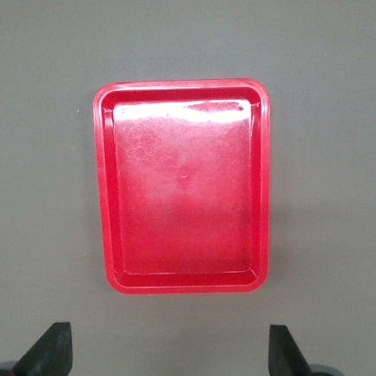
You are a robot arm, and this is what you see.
aim check on the red tray at 183,186, tolerance 3 cm
=> no
Tell me the along-axis distance from the gripper's tips to the red tray at 183,186. Use cm. Roughly is fine.
=> 39
